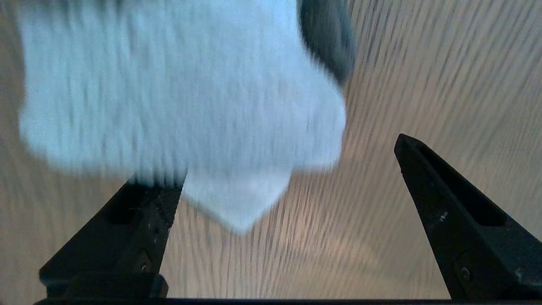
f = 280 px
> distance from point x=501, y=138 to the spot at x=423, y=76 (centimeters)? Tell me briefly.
About 6.6 cm.
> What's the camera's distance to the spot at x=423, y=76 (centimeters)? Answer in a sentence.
It's about 14.3 cm away.
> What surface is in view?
A brown, wood-like surface
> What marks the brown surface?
Streaky wood-like grain
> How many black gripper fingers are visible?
Two
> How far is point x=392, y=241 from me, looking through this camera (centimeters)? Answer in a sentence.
It's 21.0 cm away.
